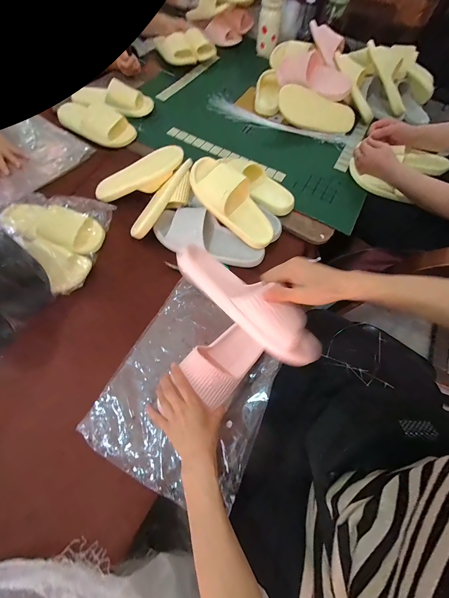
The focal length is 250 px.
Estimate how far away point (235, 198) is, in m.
0.568
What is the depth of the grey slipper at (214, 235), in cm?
60.7
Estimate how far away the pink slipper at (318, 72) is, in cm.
85.1
